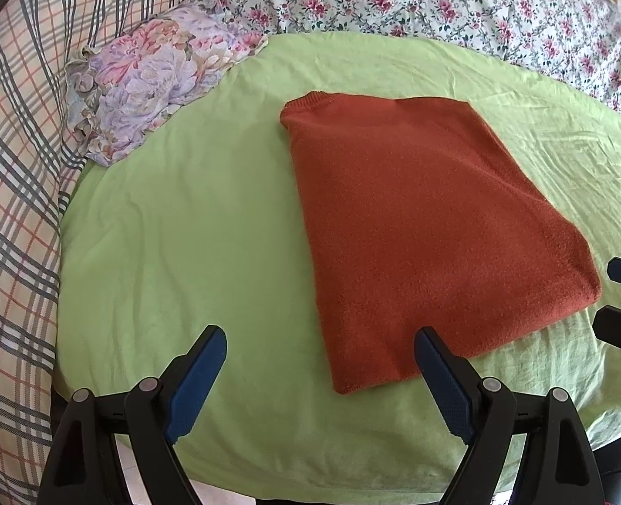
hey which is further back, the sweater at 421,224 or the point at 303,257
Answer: The point at 303,257.
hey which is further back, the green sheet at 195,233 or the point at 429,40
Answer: The point at 429,40.
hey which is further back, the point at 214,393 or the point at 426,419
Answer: The point at 214,393.
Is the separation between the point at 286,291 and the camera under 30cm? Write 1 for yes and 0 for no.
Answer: 1
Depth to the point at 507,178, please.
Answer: 21.3cm.
